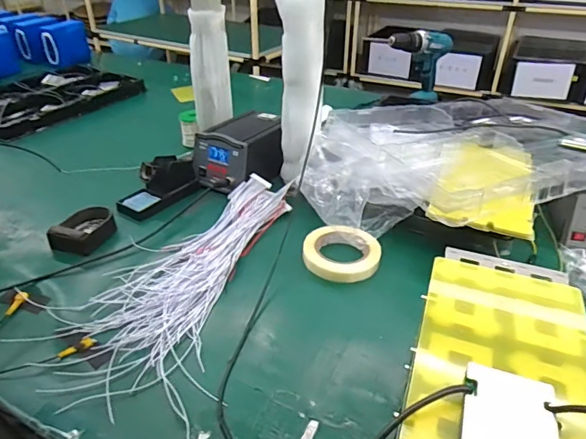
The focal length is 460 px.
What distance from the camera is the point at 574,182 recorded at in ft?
2.257

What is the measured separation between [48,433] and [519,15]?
9.235ft

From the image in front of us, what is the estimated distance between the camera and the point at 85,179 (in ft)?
3.404

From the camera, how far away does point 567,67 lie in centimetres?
244.1

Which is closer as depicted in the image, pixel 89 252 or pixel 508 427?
pixel 508 427

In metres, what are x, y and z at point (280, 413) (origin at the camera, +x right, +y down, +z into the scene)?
(-0.013, 0.209, 0.492)

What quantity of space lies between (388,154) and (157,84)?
3.311 feet

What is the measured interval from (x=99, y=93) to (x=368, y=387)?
1.221 metres

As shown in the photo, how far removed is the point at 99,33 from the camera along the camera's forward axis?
252.4 cm

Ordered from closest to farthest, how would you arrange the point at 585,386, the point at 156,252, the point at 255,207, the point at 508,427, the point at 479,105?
the point at 508,427
the point at 585,386
the point at 156,252
the point at 255,207
the point at 479,105

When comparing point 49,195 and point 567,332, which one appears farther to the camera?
point 49,195

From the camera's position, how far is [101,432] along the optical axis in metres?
0.464

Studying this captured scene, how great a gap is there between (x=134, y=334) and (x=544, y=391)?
17.47 inches

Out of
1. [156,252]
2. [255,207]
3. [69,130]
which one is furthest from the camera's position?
[69,130]

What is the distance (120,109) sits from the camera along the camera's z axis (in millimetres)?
1374

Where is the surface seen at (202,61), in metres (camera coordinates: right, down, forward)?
(-0.174, -0.303, 0.869)

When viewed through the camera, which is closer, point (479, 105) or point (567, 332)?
point (567, 332)

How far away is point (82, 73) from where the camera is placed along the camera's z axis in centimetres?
153.9

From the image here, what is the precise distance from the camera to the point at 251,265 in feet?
2.302

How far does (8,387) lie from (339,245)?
48.2 cm

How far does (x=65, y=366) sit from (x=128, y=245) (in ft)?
0.781

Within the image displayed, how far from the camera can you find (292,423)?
483 mm

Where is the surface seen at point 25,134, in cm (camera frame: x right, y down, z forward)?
(-67.0, -21.4, 112.3)
